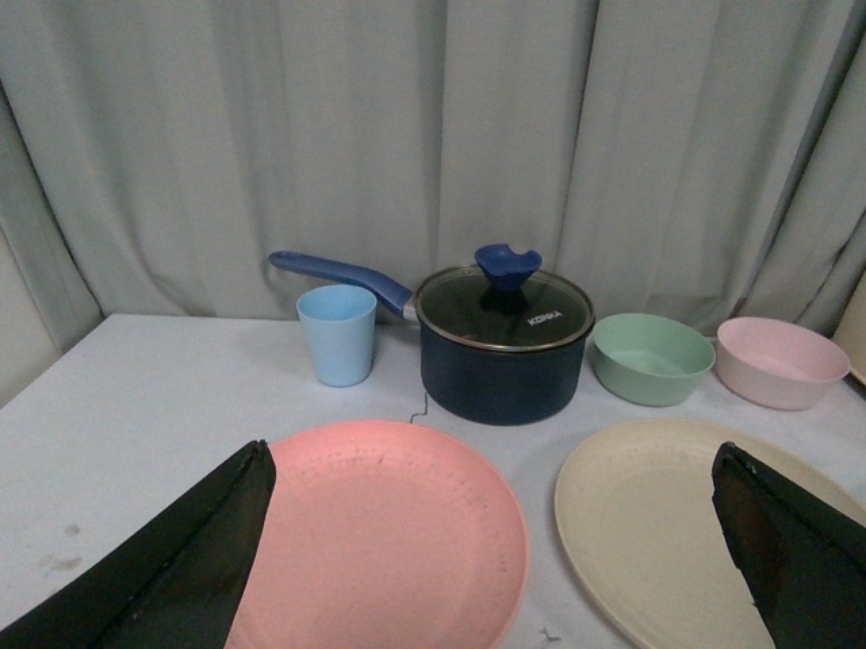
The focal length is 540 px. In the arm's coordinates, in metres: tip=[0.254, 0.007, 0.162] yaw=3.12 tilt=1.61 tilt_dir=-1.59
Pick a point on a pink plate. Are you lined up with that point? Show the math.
Pink plate: at (379, 534)
Spot straight below the gripper: below the image
Error right in the image ≈ -0.038 m
Error up in the image ≈ 0.198 m
Image right, in the arm's axes = (cos(yaw), sin(yaw)) = (cos(3.12), sin(3.12)) = (-1.000, 0.022)
Image up, in the arm's axes = (-sin(yaw), cos(yaw)) = (-0.022, -1.000)
Move = error right * image right + error up * image up = -0.038 * (-1.000, 0.022) + 0.198 * (-0.022, -1.000) = (0.034, -0.199) m
New position = tip + move = (0.254, 0.007) + (0.034, -0.199) = (0.288, -0.192) m
Length of the move = sqrt(0.034^2 + (-0.199)^2) = 0.202 m
Lined up (within 0.02 m)? 0.202 >= 0.02, so no
